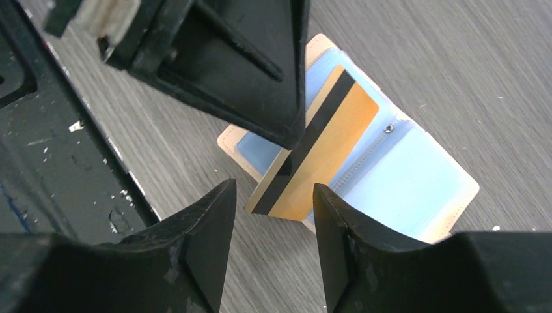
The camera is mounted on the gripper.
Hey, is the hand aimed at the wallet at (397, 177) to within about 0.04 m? No.
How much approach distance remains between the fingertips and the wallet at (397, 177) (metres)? 0.027 m.
